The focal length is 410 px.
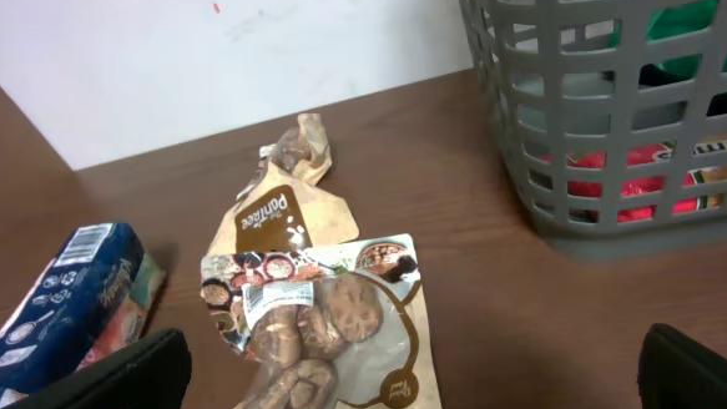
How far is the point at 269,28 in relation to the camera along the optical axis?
567 mm

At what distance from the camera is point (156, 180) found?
1.934 ft

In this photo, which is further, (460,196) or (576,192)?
(460,196)

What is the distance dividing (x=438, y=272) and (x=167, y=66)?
20.33 inches

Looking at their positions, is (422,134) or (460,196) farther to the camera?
(422,134)

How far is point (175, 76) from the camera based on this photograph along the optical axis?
0.612 metres

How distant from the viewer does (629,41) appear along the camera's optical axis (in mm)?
160

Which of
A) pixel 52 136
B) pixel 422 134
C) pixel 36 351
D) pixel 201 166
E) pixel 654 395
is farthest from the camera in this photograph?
pixel 52 136

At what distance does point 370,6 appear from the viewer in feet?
1.796

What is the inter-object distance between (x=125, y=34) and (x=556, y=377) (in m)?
0.658

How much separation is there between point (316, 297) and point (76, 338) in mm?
173

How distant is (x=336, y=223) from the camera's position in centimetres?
36.9

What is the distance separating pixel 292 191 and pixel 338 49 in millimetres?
297

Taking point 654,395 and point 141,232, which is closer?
point 654,395

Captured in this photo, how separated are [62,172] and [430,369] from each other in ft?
2.396

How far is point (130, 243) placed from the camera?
36.0 cm

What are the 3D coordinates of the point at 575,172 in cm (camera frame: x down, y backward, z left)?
(-1.8, -22.3, -12.0)

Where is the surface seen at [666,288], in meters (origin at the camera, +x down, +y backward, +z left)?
(0.054, -0.248, -0.194)

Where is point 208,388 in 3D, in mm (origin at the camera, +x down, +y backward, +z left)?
(131, -290, 110)

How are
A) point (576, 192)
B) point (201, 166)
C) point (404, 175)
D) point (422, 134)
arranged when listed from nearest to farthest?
point (576, 192)
point (404, 175)
point (422, 134)
point (201, 166)

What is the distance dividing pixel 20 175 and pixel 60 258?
419mm

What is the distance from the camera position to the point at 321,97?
24.65 inches

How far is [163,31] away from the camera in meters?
0.573
